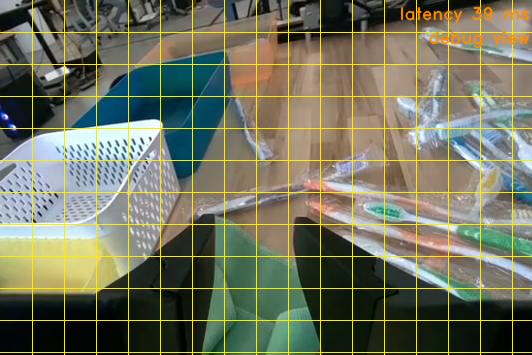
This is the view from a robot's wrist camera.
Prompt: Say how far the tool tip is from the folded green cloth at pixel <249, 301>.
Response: 6 inches.

